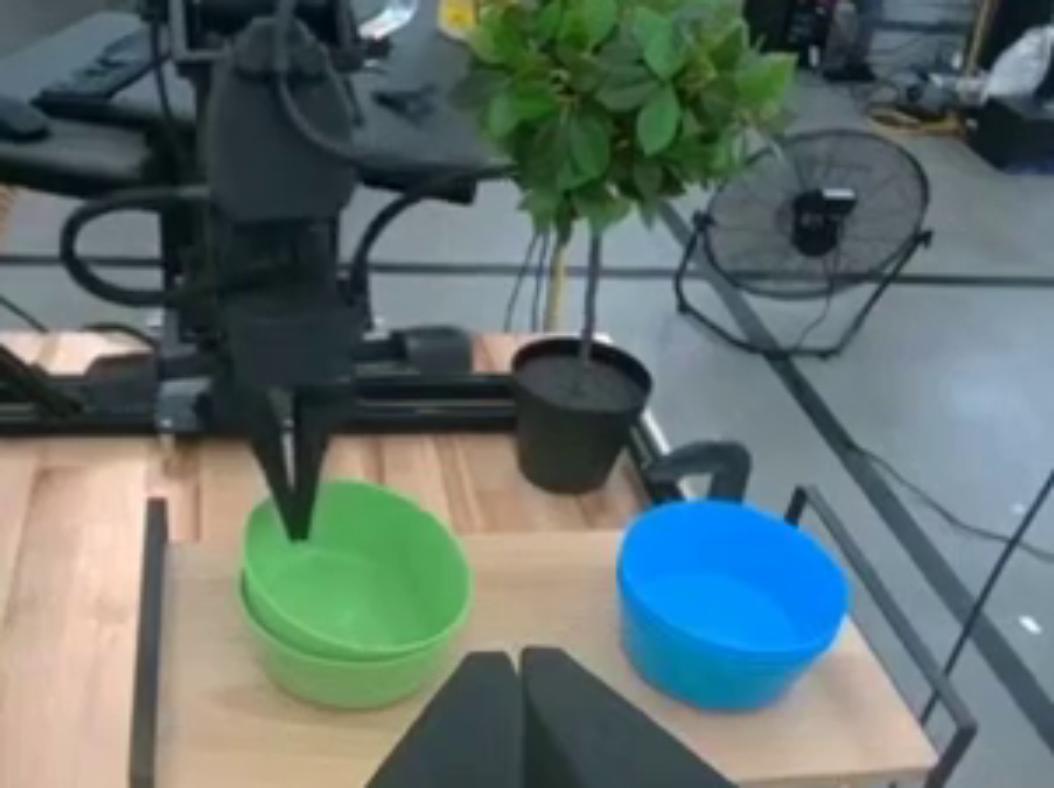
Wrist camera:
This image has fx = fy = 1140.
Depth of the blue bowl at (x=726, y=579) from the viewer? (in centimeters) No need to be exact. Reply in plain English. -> Approximately 63 cm.
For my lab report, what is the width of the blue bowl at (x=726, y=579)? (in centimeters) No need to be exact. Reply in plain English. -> 12 cm or so.
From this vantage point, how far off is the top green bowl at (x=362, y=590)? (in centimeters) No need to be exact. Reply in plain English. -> About 62 cm from the camera.
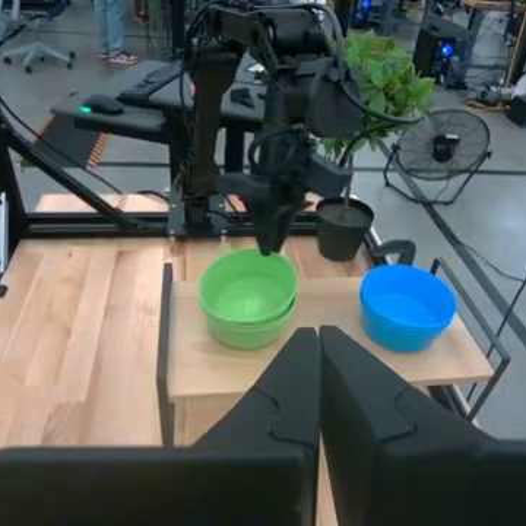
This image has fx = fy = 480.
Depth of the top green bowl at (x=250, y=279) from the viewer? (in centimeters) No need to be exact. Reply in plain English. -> Approximately 63 cm.
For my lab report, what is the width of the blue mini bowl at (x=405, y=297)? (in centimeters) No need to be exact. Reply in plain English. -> 11 cm or so.
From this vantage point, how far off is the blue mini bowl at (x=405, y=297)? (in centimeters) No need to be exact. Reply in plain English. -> About 63 cm from the camera.
